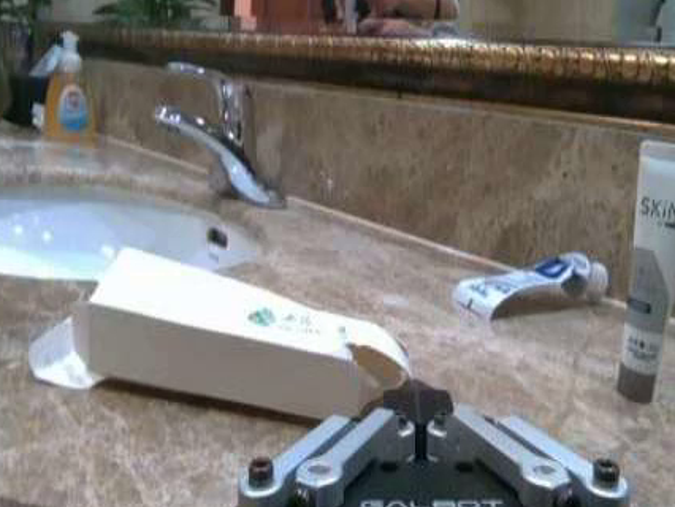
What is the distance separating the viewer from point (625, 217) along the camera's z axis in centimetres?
46.0

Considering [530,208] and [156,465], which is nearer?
[156,465]

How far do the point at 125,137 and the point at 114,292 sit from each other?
0.935 m

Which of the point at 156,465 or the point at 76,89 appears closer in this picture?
the point at 156,465

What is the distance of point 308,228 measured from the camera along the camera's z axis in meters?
0.611

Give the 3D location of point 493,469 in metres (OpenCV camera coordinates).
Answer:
(0.045, 0.046, 0.144)

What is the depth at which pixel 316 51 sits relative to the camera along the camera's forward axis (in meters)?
0.709

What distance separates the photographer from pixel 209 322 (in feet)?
0.806

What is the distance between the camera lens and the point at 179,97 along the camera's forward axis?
0.963 metres

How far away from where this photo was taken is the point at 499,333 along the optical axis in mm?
373

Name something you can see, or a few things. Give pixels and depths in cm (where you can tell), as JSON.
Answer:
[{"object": "white oval sink", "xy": [35, 233]}, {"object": "white-blue tube", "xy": [533, 285], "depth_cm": 41.7}, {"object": "flat white packet", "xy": [227, 344], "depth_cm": 24.2}, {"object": "small upright tube", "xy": [656, 273], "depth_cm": 28.3}, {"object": "orange-liquid bottle", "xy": [67, 92], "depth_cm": 108.8}]

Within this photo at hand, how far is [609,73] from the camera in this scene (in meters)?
0.452

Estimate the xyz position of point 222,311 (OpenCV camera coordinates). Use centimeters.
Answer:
(-5.5, 2.1, 25.6)

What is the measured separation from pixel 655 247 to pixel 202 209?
57.8 cm

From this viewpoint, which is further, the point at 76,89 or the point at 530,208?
the point at 76,89

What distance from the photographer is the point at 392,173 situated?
643 mm

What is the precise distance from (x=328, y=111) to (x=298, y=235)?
0.609 feet

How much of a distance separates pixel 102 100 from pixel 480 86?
914 millimetres
